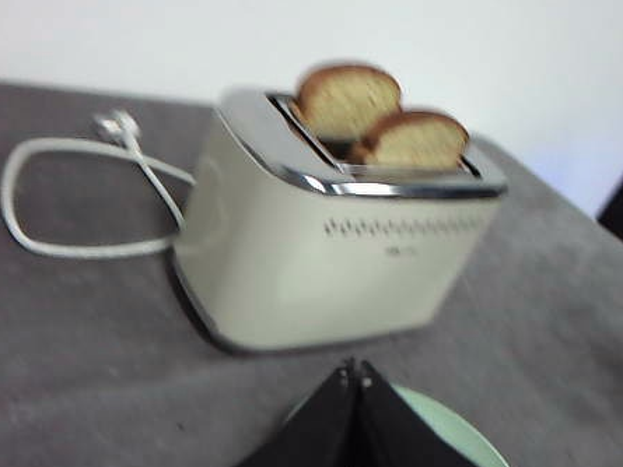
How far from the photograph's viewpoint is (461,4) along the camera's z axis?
40.71 inches

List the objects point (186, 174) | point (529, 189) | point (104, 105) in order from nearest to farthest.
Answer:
point (186, 174) → point (104, 105) → point (529, 189)

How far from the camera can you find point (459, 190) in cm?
49.5

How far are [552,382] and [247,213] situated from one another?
0.385 m

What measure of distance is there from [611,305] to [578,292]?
0.163 ft

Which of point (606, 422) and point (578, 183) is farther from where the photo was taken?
point (578, 183)

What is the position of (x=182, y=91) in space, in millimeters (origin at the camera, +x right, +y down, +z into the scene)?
(-179, -198, 910)

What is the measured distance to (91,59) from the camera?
82.3 cm

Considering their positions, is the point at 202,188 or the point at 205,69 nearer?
the point at 202,188

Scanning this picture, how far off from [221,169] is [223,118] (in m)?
0.038

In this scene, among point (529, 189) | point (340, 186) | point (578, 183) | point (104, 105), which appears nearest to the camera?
point (340, 186)

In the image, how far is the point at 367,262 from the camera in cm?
49.1

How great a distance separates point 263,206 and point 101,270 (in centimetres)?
19.4

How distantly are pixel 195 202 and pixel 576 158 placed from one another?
122.6 cm

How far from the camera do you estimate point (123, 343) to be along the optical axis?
49.9cm

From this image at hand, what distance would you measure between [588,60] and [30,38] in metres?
1.028

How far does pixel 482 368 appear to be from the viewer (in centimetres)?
62.0

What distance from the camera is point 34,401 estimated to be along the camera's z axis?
0.432 metres

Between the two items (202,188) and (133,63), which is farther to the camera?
(133,63)

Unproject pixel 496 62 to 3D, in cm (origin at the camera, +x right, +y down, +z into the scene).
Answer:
(33.9, -31.4, 115.7)

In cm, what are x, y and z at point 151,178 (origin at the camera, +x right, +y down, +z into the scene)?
(-17.2, -6.0, 70.6)

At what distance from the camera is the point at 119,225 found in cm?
62.3

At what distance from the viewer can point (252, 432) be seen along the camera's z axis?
46.4cm
